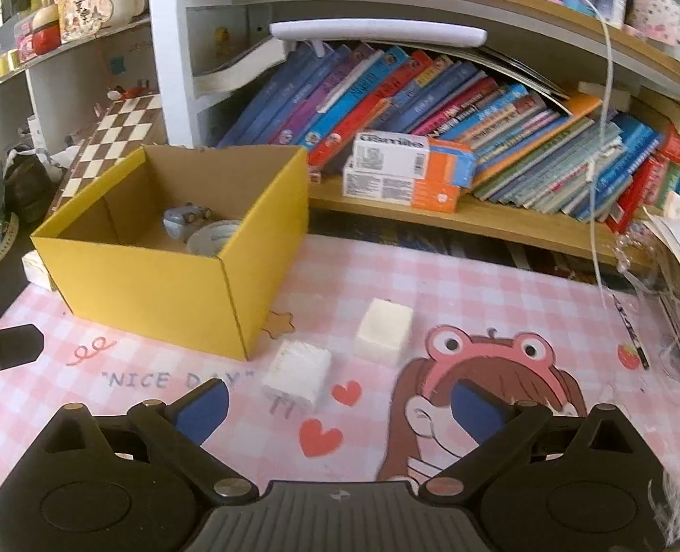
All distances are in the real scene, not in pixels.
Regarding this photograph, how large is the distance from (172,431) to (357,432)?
8.47 inches

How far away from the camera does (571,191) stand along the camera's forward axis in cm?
42.8

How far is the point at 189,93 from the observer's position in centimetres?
37.0

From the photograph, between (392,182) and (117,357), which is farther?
(392,182)

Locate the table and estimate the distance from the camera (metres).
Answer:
(518,313), 0.365 metres

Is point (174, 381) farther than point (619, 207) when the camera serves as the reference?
No

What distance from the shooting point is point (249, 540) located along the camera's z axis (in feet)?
0.13

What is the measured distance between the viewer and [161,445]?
0.06 m

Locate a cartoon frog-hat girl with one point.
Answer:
(489, 386)

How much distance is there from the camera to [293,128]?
0.46 metres

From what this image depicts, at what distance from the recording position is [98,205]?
1.161ft

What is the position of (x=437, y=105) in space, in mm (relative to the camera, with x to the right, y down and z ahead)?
(120, -213, 402)

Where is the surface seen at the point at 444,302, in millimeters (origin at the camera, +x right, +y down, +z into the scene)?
(112, 28, 374)

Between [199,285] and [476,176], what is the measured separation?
0.37 m

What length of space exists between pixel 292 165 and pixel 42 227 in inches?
10.71

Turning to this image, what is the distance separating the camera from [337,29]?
287mm

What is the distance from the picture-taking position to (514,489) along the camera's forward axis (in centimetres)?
4.7

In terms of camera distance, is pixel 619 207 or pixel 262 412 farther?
pixel 619 207

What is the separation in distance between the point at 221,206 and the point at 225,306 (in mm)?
238
